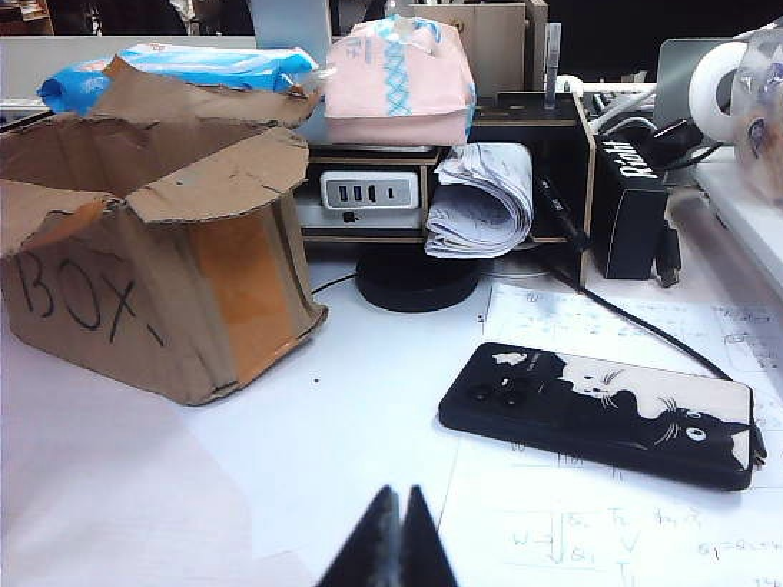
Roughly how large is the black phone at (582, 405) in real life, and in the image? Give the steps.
Real size ~ 16.4 cm
Endpoints: (456, 380), (751, 439)
Size in the image = sqrt((751 - 456)**2 + (439 - 380)**2) = 301 px
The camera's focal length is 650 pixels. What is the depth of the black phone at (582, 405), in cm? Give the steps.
Distance = focal length * real size / size in the image = 650 * 16.4 / 301 = 35.4 cm
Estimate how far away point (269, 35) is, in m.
0.604
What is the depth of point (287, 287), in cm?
42.0
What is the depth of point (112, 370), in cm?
41.7
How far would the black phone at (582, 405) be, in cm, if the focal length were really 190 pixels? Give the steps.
Distance = focal length * real size / size in the image = 190 * 16.4 / 301 = 10.4 cm
